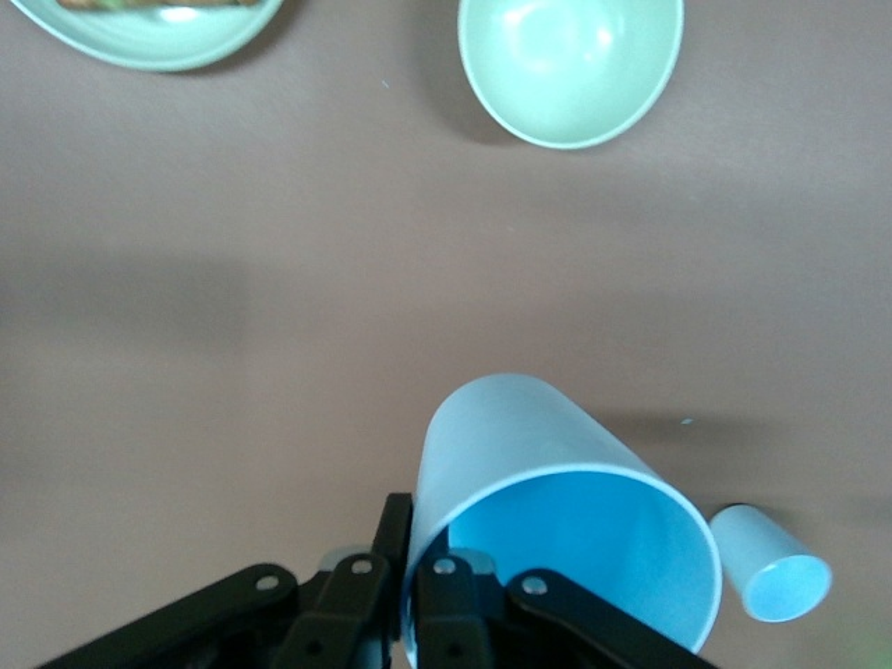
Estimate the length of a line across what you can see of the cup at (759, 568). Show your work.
Physical span ≈ 7.1 cm
Edge pixels: (739, 594), (788, 533)
Apparent span = √((788 − 739)² + (594 − 533)²) = 78 px
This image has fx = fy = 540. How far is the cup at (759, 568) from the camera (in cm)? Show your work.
Depth = focal length × physical span / apparent span = 540 × 7.1 / 78 = 49.2 cm
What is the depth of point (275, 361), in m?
0.434
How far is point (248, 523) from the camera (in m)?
0.488
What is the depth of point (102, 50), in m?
0.330
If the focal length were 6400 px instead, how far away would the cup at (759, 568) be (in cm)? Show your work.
Depth = focal length × physical span / apparent span = 6400 × 7.1 / 78 = 582.6 cm
